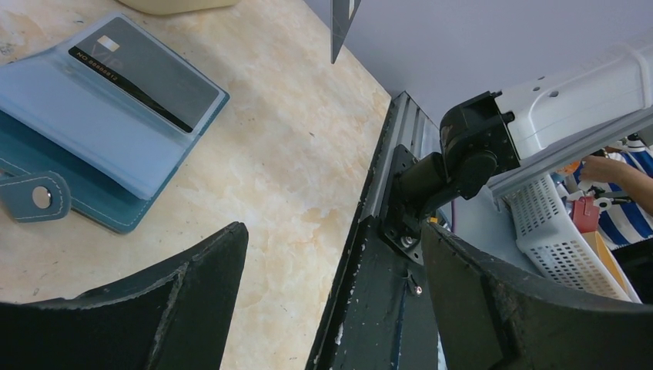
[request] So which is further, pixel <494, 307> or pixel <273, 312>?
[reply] The farther one is pixel <273, 312>.
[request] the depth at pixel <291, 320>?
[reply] The camera is 23.5 cm from pixel <291, 320>.
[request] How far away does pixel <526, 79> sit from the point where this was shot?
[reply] I'd say 61.0 cm.
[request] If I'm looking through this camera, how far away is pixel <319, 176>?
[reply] About 34.3 cm from the camera.
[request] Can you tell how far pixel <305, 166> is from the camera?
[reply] Pixel <305, 166> sits about 33.4 cm away.
